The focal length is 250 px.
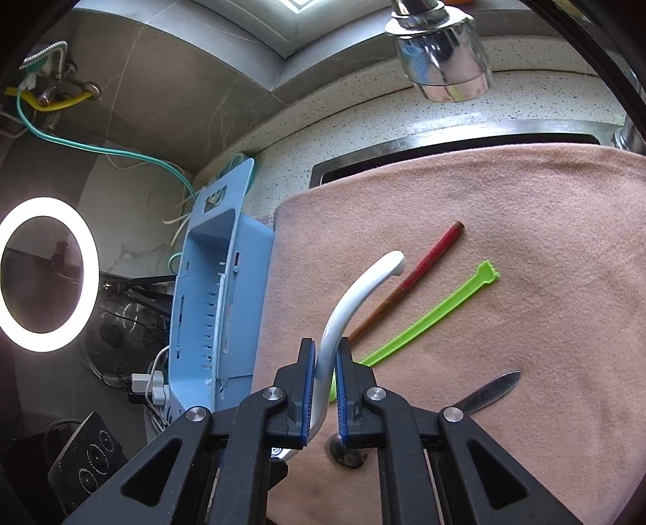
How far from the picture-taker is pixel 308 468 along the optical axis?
0.18 m

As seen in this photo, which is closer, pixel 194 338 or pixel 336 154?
pixel 336 154

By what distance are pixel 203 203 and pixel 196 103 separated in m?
0.19

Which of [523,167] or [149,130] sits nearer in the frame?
[523,167]

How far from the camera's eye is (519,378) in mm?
106

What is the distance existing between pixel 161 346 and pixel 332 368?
64.9cm

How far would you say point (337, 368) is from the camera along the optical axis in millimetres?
103

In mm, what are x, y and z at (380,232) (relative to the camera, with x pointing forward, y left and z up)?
(188, -44, 38)

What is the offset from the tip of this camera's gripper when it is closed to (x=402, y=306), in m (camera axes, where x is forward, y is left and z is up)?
(0.038, -0.053, 0.019)

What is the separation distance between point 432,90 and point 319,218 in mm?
158

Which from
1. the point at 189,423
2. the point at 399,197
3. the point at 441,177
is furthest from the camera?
the point at 399,197

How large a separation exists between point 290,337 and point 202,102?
1.303ft

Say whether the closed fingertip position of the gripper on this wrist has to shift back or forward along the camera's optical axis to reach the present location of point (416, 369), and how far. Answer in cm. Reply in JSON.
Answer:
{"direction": "forward", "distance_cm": 2.2}

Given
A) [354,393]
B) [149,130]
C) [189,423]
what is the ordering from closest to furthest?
1. [189,423]
2. [354,393]
3. [149,130]

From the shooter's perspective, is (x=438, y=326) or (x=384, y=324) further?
(x=384, y=324)

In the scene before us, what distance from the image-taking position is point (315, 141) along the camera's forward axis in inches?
12.92

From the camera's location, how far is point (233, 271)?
24.3cm

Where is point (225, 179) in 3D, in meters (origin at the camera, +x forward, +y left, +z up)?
(0.295, 0.133, 0.136)

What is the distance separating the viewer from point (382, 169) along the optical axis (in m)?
0.19

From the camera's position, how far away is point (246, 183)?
24.5 cm

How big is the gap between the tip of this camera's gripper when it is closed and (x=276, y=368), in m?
0.12

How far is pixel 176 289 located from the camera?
1.115 feet

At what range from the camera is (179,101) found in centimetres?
28.6

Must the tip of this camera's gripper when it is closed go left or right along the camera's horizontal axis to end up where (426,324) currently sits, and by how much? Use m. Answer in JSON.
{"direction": "right", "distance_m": 0.066}

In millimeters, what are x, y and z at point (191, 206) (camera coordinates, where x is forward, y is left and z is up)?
(541, 330, 186)

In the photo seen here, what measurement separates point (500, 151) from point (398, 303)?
136mm

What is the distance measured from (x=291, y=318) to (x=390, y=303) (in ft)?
0.33
